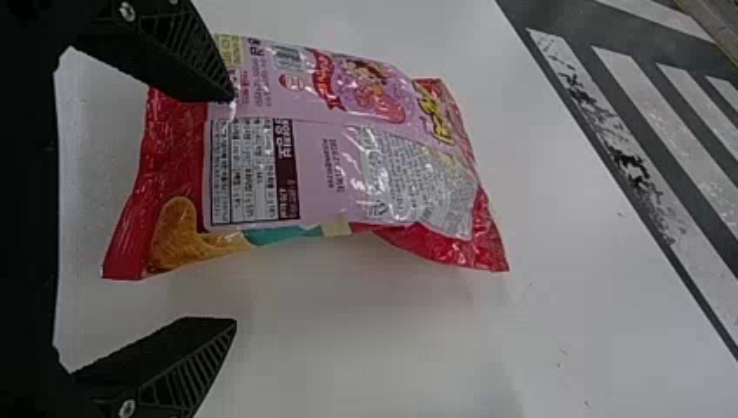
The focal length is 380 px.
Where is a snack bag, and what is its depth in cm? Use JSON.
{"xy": [331, 155], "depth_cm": 19.5}
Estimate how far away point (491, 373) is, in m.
0.25
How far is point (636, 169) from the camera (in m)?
2.15
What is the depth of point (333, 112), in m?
0.21
